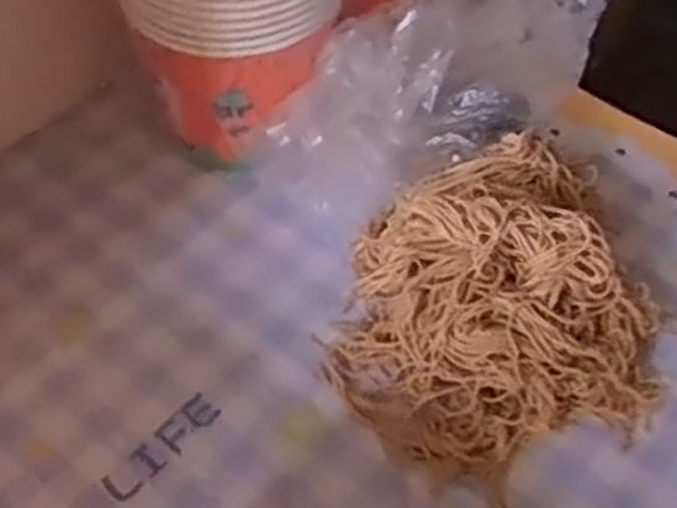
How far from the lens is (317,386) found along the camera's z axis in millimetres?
605

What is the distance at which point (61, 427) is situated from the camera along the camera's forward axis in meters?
0.58

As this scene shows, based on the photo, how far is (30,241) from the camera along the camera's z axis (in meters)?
0.67

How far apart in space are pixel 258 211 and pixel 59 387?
197mm

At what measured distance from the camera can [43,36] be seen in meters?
0.73

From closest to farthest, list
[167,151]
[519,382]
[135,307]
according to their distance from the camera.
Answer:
[519,382]
[135,307]
[167,151]

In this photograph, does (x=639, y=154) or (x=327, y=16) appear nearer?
(x=327, y=16)

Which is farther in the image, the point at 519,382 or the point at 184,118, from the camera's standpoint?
the point at 184,118

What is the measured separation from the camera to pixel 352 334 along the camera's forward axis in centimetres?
62.3

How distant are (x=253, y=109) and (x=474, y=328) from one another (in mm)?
240

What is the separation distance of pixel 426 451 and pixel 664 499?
0.15 m

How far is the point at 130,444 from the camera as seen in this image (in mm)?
575

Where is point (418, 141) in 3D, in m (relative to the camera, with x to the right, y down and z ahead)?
(0.063, -0.088, 0.689)

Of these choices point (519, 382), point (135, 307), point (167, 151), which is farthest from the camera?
point (167, 151)

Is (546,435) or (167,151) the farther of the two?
(167,151)

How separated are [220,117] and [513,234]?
0.791 ft

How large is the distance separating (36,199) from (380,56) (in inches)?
11.61

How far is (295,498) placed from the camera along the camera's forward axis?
0.56 meters

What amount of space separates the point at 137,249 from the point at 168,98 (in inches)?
4.74

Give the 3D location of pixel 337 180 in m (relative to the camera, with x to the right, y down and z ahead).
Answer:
(-0.001, -0.054, 0.643)

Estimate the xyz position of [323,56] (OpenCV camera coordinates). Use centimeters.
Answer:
(-1.1, -14.5, 64.3)

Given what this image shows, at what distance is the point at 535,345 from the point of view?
58.2 centimetres

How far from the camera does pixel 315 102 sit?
2.029 feet
